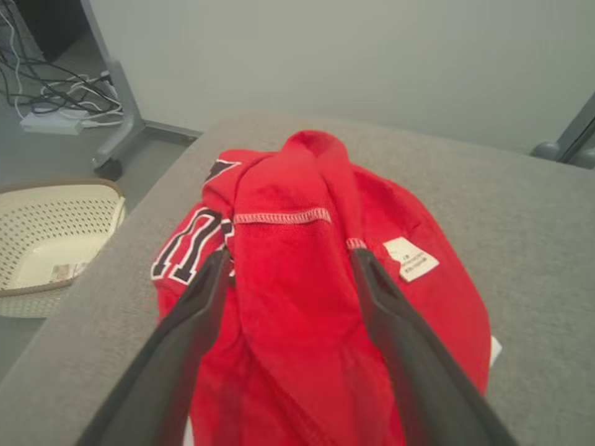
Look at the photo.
Next: depth of the garment @ (298, 185) minus depth of point (351, 380). Answer in centimetres. 5.5
Next: depth of the perforated basket @ (25, 241) minus depth of point (334, 297). Answer in centimetres. 47.6
Next: depth of the frame leg @ (129, 132) minus depth of point (541, 297). Answer in centimetres. 63.5
